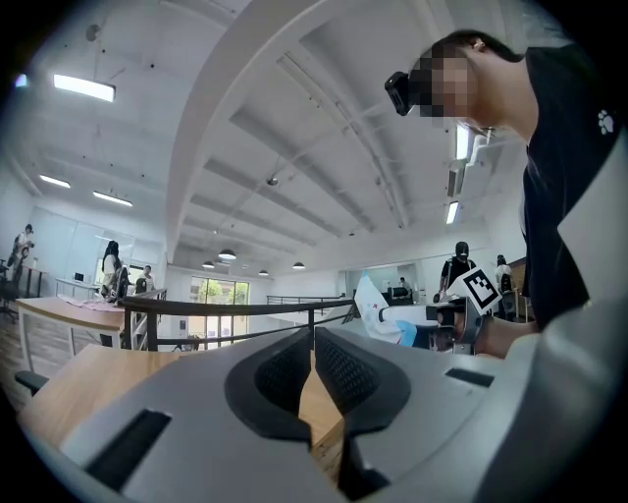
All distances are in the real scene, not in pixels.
| point x=336, y=143–point x=175, y=259 distance | 809 cm |
| depth at point x=320, y=172 | 317 cm |
| point x=175, y=259 camera range | 557 cm |
| range to point x=414, y=194 | 347 cm |
| range point x=426, y=256 to point x=414, y=194 | 255 cm |
| point x=426, y=256 compared to point x=336, y=143, nearer | point x=336, y=143 |
| measured depth of point x=214, y=218 | 472 cm |
